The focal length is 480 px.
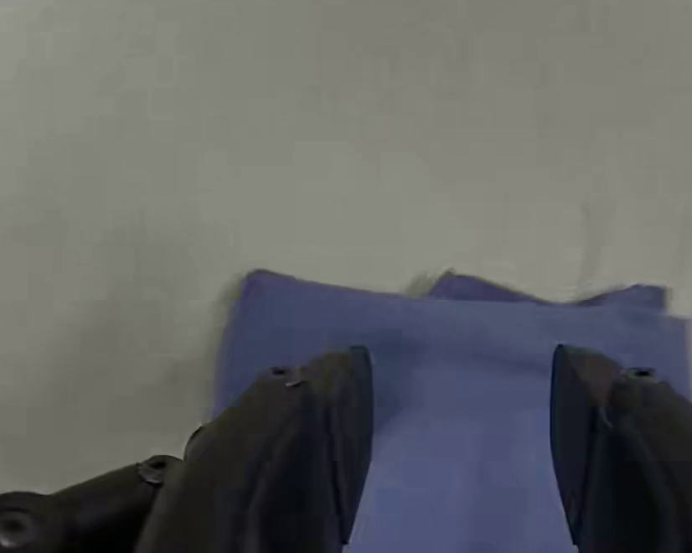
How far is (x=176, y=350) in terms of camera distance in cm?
23.8

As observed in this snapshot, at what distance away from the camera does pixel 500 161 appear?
0.880 feet

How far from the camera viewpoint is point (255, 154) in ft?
0.87

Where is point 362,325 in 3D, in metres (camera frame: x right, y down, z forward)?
(0.007, 0.024, 0.237)

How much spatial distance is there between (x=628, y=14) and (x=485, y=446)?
0.36 metres

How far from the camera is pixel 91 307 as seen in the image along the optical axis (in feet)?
0.80

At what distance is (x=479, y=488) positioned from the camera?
0.21 meters

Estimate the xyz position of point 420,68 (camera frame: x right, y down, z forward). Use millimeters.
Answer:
(46, -134, 285)

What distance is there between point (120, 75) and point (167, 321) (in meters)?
0.16

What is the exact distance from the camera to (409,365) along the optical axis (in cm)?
23.1

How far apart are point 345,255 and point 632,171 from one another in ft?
0.64

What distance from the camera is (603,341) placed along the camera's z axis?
0.24 metres

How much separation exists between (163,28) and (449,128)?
210 mm

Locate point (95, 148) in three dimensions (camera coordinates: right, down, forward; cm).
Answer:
(-15.6, -6.6, 26.6)

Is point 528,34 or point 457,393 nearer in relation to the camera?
point 457,393

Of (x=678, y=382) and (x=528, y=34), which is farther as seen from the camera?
(x=528, y=34)

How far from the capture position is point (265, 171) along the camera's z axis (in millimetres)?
264

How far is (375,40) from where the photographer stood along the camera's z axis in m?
0.29

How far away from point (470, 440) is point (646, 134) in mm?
239

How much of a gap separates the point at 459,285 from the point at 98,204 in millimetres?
207
